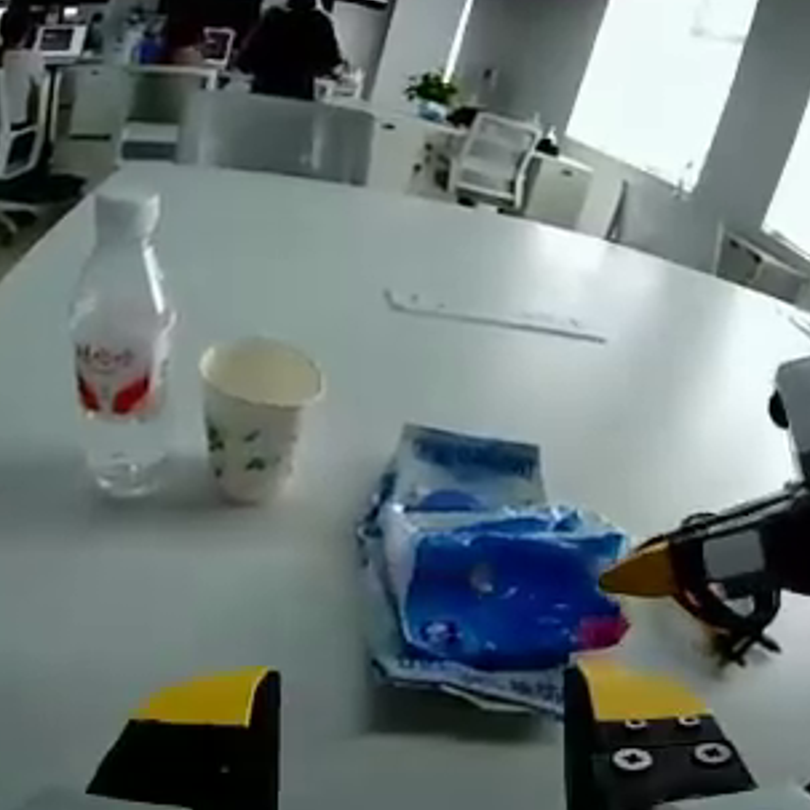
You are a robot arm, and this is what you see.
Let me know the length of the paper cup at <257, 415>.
9.5 centimetres
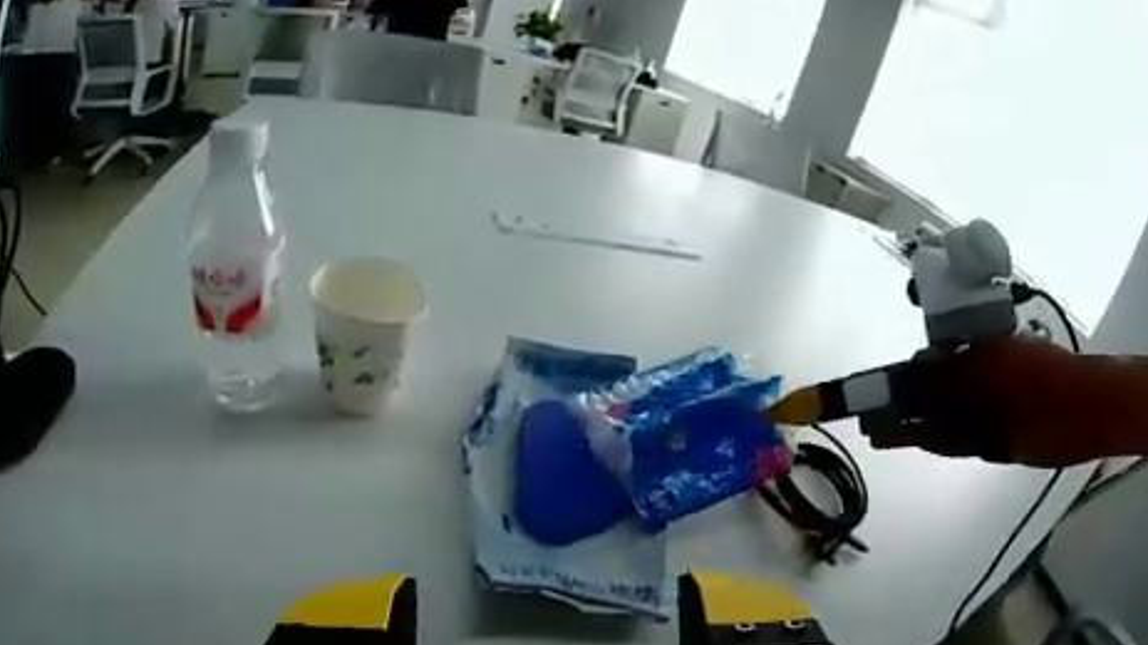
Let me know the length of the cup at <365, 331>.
9.5 centimetres
